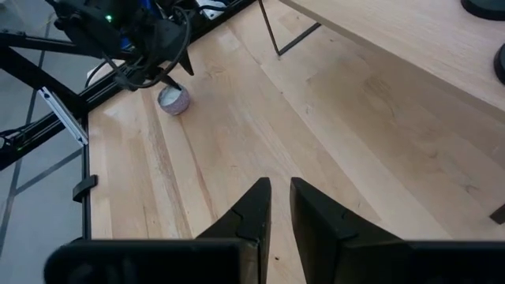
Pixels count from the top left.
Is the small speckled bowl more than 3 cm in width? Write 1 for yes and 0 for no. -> 1
